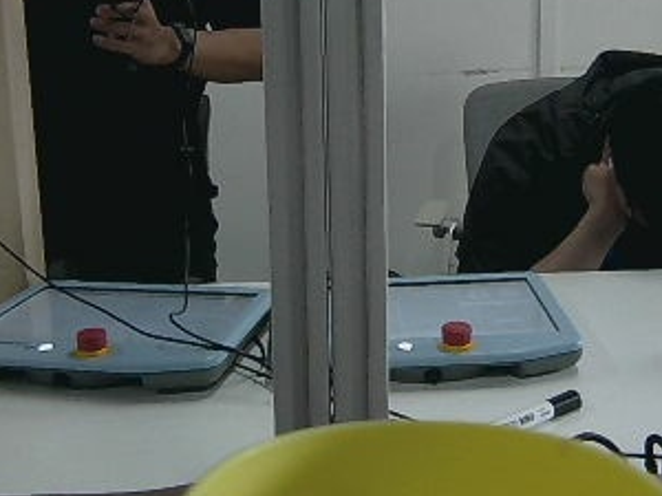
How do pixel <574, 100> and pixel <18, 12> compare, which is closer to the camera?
pixel <18, 12>

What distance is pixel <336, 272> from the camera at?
0.538 metres

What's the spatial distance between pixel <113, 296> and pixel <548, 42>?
1.559 metres

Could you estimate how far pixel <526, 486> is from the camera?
0.156 metres

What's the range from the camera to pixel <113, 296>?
1.157 metres

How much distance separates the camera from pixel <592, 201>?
1.415 metres

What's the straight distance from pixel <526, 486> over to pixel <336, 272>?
0.383 metres

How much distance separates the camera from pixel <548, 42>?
2.406 metres

